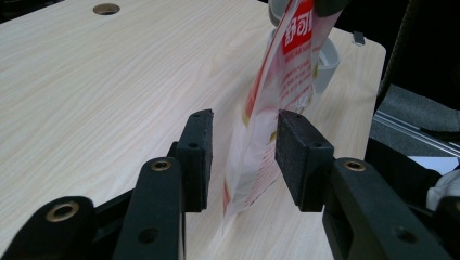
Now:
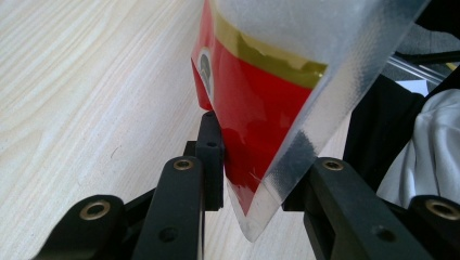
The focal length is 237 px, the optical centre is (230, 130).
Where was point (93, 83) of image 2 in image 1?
[154, 145]
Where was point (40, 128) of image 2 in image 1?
[114, 175]
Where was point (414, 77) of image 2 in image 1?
[445, 153]
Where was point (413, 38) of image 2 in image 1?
[439, 115]
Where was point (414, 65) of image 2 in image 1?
[443, 142]
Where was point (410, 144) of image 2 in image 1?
hidden
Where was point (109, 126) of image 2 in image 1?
hidden
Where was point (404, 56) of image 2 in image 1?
[430, 133]
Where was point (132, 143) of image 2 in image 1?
hidden
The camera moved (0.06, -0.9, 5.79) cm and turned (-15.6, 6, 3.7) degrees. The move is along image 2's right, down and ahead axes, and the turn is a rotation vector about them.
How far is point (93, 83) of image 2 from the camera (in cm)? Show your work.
In image 1: (154, 145)
Lens distortion: small
Without the rotation = (154, 145) rotated by (15.6, -6, -3.7) degrees = (123, 85)
Parallax in x = 123 - 93 = 30 px
Pixels from centre = 123 - 230 = -107 px
Depth = (focal length · move right - pixels from centre · move ahead) / parallax = (237 · 0.06 - (-107) · 5.79) / 30 = (14.22 - (-619.53)) / 30 = 633.75 / 30 = 21.1 cm
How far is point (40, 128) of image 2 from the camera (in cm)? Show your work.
In image 1: (114, 175)
Lens distortion: small
Without the rotation = (114, 175) rotated by (15.6, -6, -3.7) degrees = (85, 119)
Parallax in x = 85 - 40 = 45 px
Pixels from centre = 85 - 230 = -145 px
Depth = (focal length · move right - pixels from centre · move ahead) / parallax = (237 · 0.06 - (-145) · 5.79) / 45 = (14.22 - (-839.55)) / 45 = 853.77 / 45 = 19.0 cm
